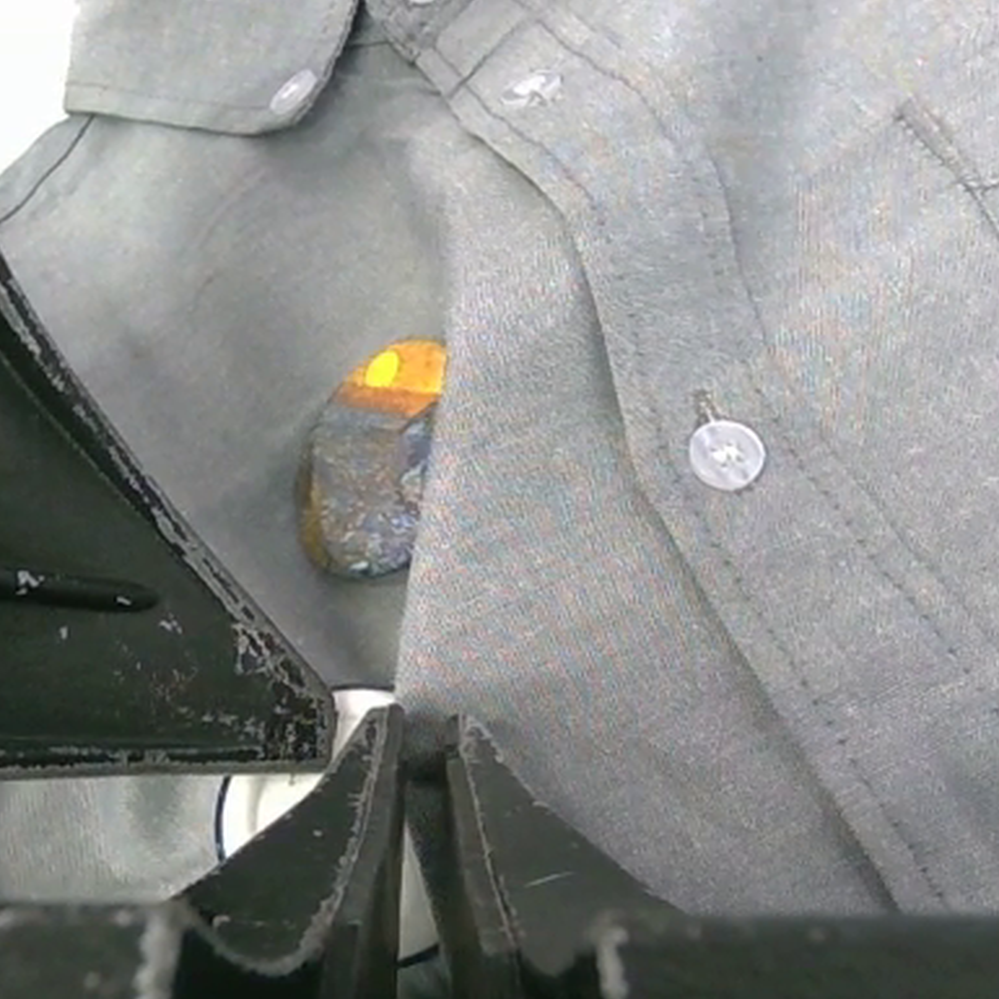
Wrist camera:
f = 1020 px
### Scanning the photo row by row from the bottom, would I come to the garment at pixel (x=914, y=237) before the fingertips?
No.

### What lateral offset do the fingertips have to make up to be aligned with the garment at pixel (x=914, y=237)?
The sideways correction needed to align the end effector with the garment is 3.1 inches right.

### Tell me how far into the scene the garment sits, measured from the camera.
The depth of the garment is 6.3 inches.

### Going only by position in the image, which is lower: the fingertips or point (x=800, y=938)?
Point (x=800, y=938) is lower in the image.

